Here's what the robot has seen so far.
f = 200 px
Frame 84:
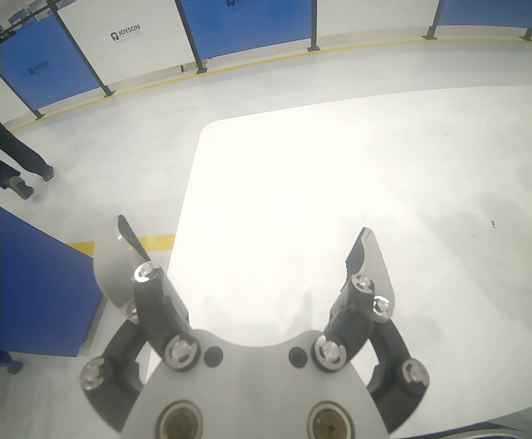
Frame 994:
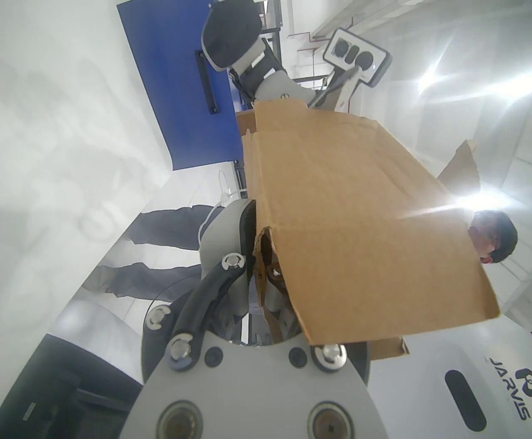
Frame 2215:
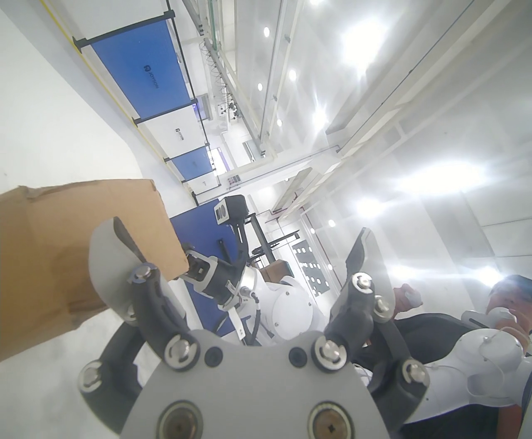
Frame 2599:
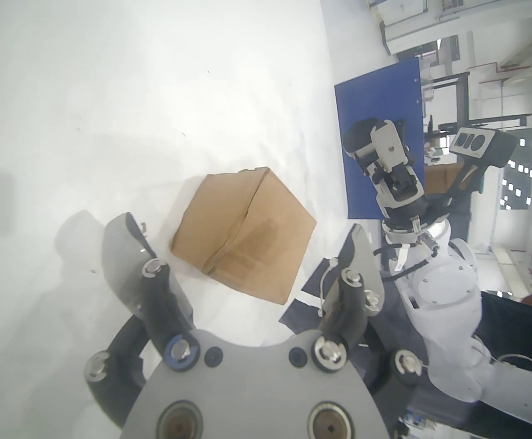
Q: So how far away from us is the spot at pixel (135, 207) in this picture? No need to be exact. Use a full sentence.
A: The z-distance from the camera to the spot at pixel (135, 207) is 15 centimetres.
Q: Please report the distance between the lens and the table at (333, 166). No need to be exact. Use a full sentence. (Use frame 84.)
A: The estimated depth of the table at (333, 166) from the camera is 37 centimetres.
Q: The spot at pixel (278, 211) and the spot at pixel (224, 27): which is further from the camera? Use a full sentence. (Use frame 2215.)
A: From the camera's viewpoint, the farther of the spot at pixel (278, 211) and the spot at pixel (224, 27) is the spot at pixel (278, 211).
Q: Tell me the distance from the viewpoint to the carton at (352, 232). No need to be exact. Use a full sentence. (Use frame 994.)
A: The camera sees the carton at (352, 232) at a depth of 7 centimetres.
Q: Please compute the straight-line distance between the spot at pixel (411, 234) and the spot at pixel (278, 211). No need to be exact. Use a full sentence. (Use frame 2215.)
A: Taking depth into account, the spot at pixel (411, 234) and the spot at pixel (278, 211) are 464 centimetres apart.
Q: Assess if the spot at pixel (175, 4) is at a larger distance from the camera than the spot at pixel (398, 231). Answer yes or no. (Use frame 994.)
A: Yes
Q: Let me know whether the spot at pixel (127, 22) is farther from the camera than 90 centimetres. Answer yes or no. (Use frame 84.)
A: Yes
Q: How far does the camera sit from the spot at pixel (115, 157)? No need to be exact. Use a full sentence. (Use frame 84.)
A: The image puts the spot at pixel (115, 157) at a depth of 187 centimetres.
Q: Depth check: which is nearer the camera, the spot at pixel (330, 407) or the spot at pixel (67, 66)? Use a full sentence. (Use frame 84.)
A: In the comparison between the spot at pixel (330, 407) and the spot at pixel (67, 66), the closer to the camera is the spot at pixel (330, 407).
